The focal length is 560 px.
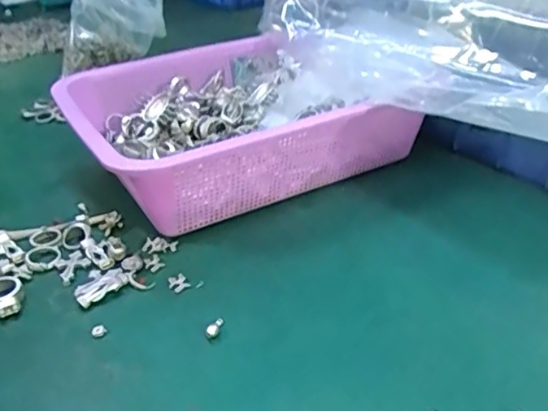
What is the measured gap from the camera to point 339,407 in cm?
29.6

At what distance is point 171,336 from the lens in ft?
1.120

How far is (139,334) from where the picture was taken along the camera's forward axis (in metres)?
0.345

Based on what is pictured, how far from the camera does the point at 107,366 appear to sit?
0.323m

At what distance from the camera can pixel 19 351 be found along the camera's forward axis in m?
0.339

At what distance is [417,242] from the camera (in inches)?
16.46

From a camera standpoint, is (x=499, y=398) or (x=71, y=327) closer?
(x=499, y=398)

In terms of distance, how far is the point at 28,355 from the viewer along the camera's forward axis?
335mm

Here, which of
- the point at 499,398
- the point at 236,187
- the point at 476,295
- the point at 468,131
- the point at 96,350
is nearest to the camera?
the point at 499,398

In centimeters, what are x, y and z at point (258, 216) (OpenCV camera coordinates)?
(-1.2, 0.9, 45.1)

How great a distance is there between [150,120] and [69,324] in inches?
8.87

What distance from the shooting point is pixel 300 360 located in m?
0.323

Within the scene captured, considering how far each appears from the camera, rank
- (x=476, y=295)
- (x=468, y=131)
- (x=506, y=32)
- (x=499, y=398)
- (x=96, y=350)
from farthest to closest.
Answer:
(x=506, y=32) → (x=468, y=131) → (x=476, y=295) → (x=96, y=350) → (x=499, y=398)

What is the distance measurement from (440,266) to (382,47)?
0.662 feet

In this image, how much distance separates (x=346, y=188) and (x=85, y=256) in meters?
0.218

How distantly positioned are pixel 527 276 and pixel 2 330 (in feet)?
1.148

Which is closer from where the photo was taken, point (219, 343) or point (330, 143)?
point (219, 343)

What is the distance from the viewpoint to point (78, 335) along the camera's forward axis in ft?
1.132

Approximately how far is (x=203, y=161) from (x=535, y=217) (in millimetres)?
267

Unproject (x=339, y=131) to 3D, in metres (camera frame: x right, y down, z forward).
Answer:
(0.051, -0.058, 0.438)

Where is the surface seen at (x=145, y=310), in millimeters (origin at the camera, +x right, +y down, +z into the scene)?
(-83, 68, 363)

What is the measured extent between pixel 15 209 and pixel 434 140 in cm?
37.3

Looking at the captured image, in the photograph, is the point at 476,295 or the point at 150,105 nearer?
the point at 476,295
